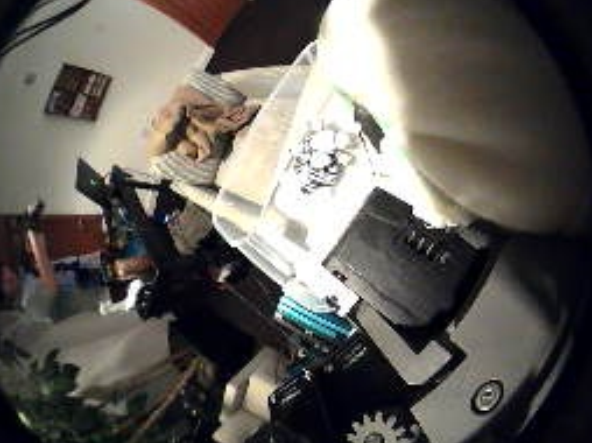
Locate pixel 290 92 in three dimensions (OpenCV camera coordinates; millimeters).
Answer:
(-5, -263, 308)

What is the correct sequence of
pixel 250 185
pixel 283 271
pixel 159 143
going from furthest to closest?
1. pixel 159 143
2. pixel 250 185
3. pixel 283 271

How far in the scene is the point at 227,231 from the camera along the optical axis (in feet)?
1.064

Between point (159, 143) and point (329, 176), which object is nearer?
point (329, 176)

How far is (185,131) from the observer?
706mm

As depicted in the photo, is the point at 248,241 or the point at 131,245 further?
the point at 131,245

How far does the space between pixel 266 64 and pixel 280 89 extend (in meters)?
1.822

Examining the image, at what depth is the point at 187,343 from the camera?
38.37 inches

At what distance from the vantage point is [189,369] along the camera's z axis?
3.134ft

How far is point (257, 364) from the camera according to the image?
1.067 meters

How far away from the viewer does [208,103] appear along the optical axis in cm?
73.6

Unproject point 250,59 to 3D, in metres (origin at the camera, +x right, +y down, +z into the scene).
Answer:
(-0.458, -1.855, 1.494)

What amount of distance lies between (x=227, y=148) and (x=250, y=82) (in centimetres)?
40.5

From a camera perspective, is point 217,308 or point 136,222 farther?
point 217,308

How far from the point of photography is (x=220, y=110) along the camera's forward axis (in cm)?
77.9

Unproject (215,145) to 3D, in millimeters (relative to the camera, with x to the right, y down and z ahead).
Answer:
(-455, -441, 898)

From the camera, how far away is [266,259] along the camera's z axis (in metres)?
0.314

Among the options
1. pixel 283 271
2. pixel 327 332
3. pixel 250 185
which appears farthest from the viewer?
pixel 327 332

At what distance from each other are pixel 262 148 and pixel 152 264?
0.652 m

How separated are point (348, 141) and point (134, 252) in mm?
1017

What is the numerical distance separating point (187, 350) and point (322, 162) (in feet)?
5.062

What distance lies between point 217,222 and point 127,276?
1.824 ft

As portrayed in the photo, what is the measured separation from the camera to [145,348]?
1.215 m
